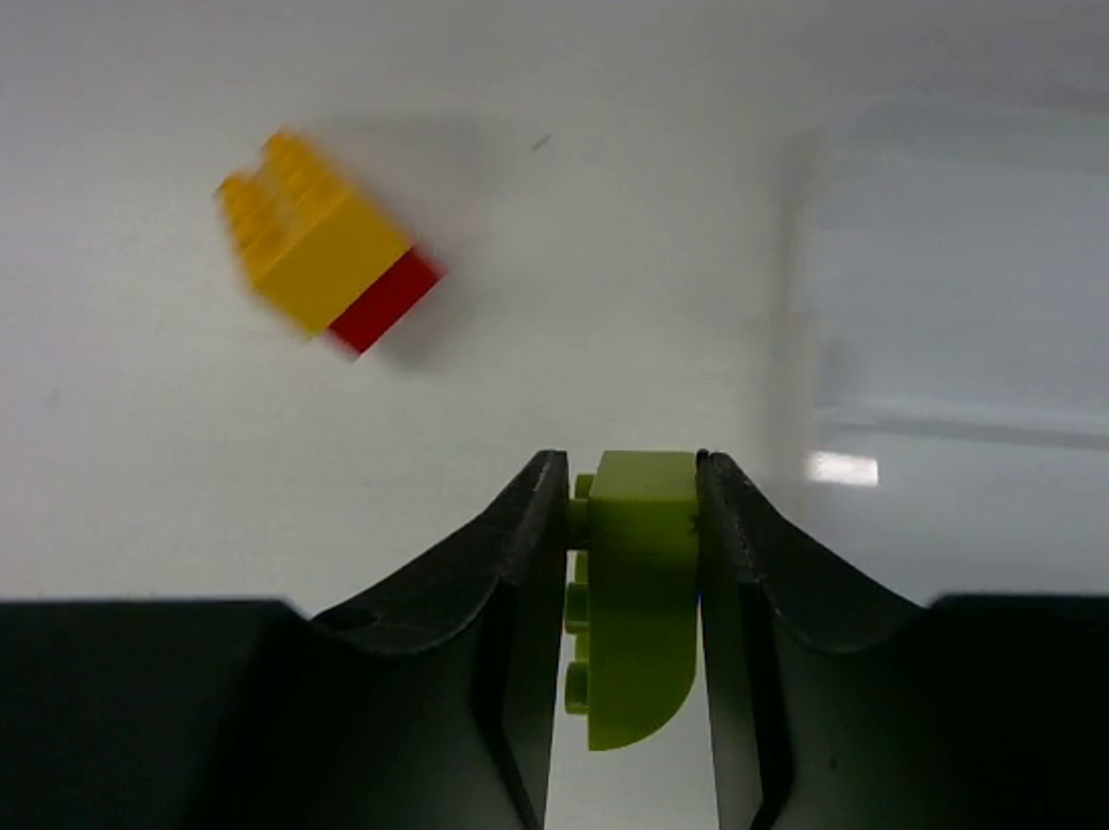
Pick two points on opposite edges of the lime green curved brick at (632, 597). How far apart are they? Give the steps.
Real size ≈ 5.1 cm
Opposite edges: (632, 451), (632, 743)
Size in the image = 743 − 451 = 292 px
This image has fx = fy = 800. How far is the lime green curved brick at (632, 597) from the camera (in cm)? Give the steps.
Distance = focal length × real size / size in the image = 800 × 5.1 / 292 = 14.0 cm
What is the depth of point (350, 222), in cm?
17.1
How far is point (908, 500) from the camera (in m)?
0.228
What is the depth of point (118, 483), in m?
0.220
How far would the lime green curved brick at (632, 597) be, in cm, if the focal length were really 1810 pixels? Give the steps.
Distance = focal length × real size / size in the image = 1810 × 5.1 / 292 = 31.6 cm
